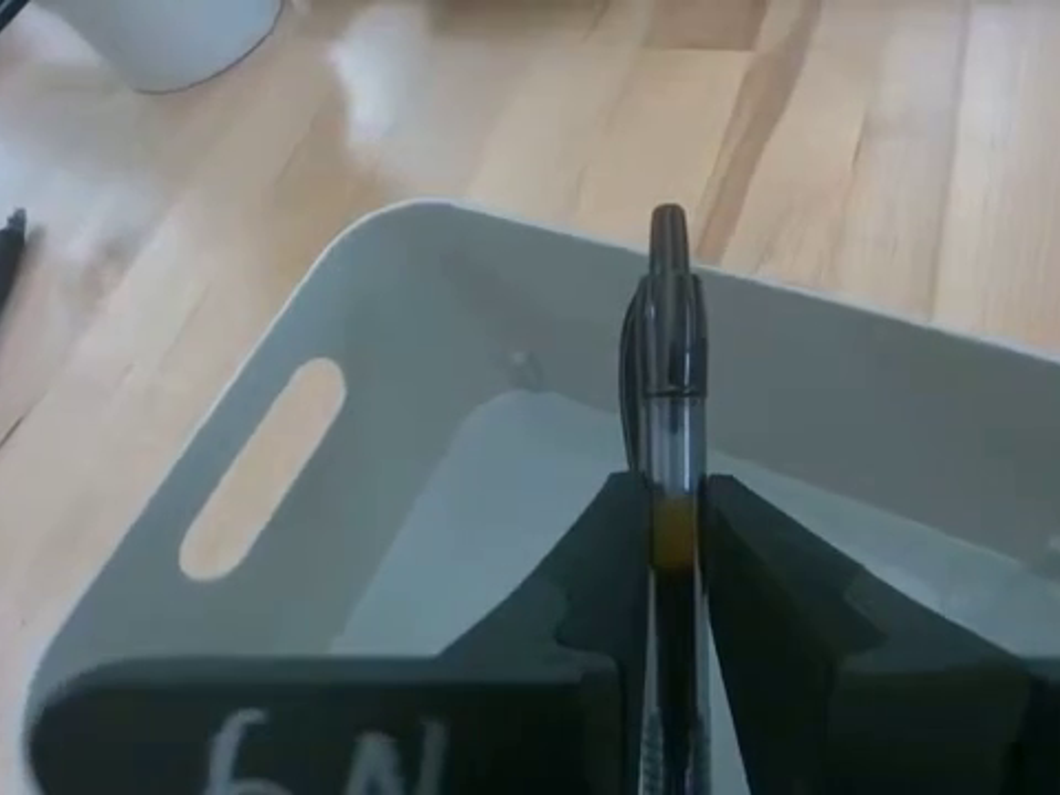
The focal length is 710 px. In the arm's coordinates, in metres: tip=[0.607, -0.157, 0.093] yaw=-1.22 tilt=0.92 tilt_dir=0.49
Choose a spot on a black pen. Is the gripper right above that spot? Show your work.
Black pen: at (668, 378)
Spot straight below the gripper: (655, 516)
Error right in the image ~ 0.005 m
Error up in the image ~ 0.013 m
Image right, in the arm's axes = (cos(yaw), sin(yaw)) = (cos(-1.22), sin(-1.22)) = (0.344, -0.939)
Image up, in the arm's axes = (-sin(yaw), cos(yaw)) = (0.939, 0.344)
Move = error right * image right + error up * image up = 0.005 * (0.344, -0.939) + 0.013 * (0.939, 0.344) = (0.014, 0.000) m
Goal = tip + move = (0.607, -0.157) + (0.014, 0.000) = (0.621, -0.157) m
Length of the move = sqrt(0.014**2 + 0.000**2) = 0.014 m
Lined up (within 0.02 m)? 0.014 < 0.02, so yes
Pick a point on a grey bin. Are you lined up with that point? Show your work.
Grey bin: at (327, 442)
Spot straight below the gripper: (655, 516)
Error right in the image ~ -0.093 m
Error up in the image ~ 0.050 m
Image right, in the arm's axes = (cos(yaw), sin(yaw)) = (cos(-1.22), sin(-1.22)) = (0.344, -0.939)
Image up, in the arm's axes = (-sin(yaw), cos(yaw)) = (0.939, 0.344)
Move = error right * image right + error up * image up = -0.093 * (0.344, -0.939) + 0.050 * (0.939, 0.344) = (0.015, 0.105) m
Goal = tip + move = (0.607, -0.157) + (0.015, 0.105) = (0.622, -0.052) m
Length of the move = sqrt(0.015**2 + 0.105**2) = 0.106 m
Lined up (within 0.02 m)? 0.106 >= 0.02, so no
